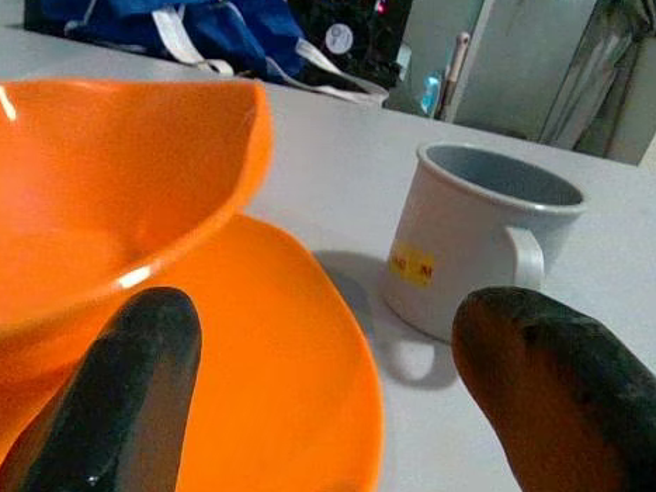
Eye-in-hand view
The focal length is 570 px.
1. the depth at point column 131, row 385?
2.6 inches
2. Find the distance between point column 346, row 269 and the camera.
12.3 inches
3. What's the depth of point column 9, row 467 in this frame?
2.3 inches
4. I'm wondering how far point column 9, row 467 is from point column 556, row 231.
9.0 inches
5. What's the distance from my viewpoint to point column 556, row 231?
9.6 inches
